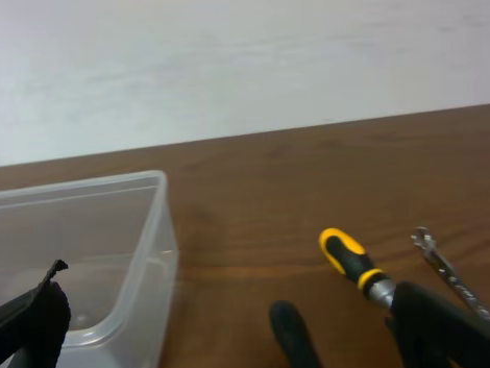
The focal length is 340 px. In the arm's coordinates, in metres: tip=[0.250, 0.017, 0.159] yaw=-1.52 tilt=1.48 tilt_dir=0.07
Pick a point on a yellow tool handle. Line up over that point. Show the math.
Yellow tool handle: at (344, 250)
Where the gripper would land: below the image
Offset right in the image ~ 0.077 m
Offset up in the image ~ 0.167 m
Image right, in the arm's axes = (cos(yaw), sin(yaw)) = (cos(-1.52), sin(-1.52)) = (0.051, -0.999)
Image up, in the arm's axes = (-sin(yaw), cos(yaw)) = (0.999, 0.051)
Move = offset right * image right + offset up * image up = 0.077 * (0.051, -0.999) + 0.167 * (0.999, 0.051) = (0.171, -0.068) m
Target = tip + move = (0.250, 0.017) + (0.171, -0.068) = (0.421, -0.051) m
Distance to move = sqrt(0.171**2 + (-0.068)**2) = 0.184 m
Lined up before moving (within 0.02 m)? 0.184 >= 0.02, so no
